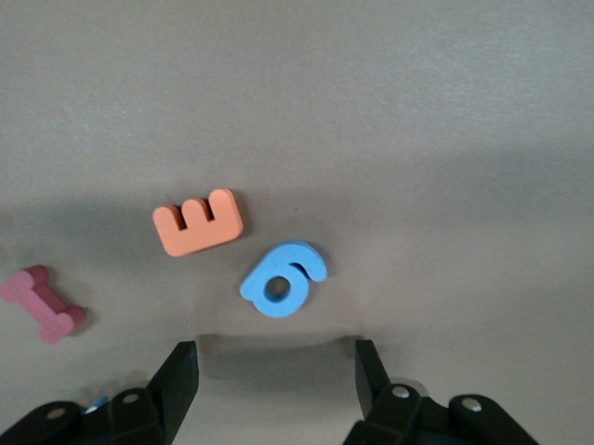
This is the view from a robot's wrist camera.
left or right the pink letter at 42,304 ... left
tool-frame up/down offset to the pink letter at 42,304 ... up by 2.8cm
